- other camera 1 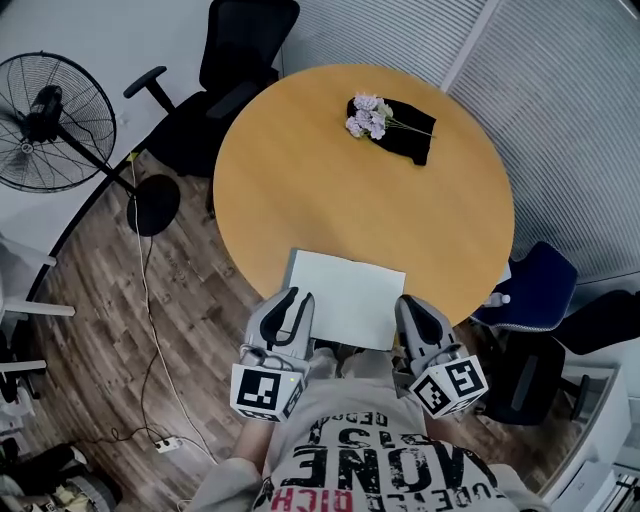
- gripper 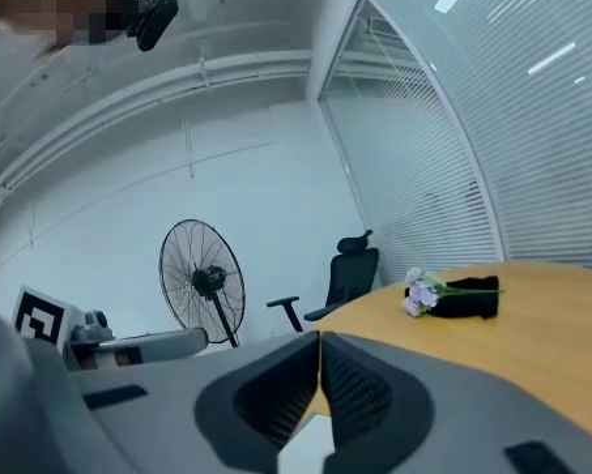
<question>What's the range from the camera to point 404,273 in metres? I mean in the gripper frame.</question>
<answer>Around 1.28 metres.</answer>
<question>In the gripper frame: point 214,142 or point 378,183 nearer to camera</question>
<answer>Point 378,183.</answer>
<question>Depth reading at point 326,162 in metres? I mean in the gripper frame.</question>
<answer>Around 1.88 metres.</answer>
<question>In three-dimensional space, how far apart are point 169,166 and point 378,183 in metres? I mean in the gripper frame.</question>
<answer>Around 1.96 metres.</answer>
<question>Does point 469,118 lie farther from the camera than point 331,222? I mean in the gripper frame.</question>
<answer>No.</answer>
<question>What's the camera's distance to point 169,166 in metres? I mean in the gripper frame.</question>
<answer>Around 1.77 metres.</answer>
